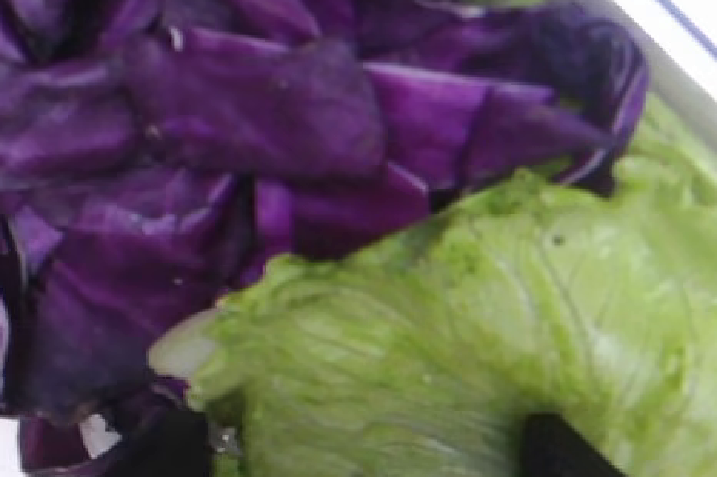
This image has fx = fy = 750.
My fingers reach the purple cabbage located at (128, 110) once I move 3.5 centimeters left, 4.9 centimeters up and 0.7 centimeters forward.
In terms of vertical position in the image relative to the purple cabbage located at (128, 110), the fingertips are further down.
